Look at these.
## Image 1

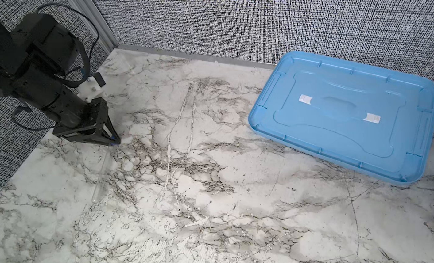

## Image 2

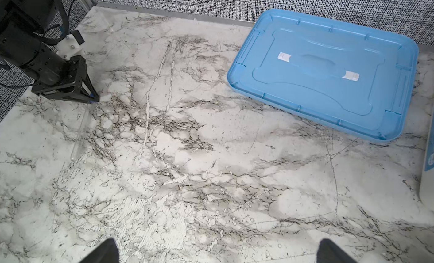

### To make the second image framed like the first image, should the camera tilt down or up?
up

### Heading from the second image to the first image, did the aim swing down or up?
up

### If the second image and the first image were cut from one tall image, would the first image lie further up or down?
up

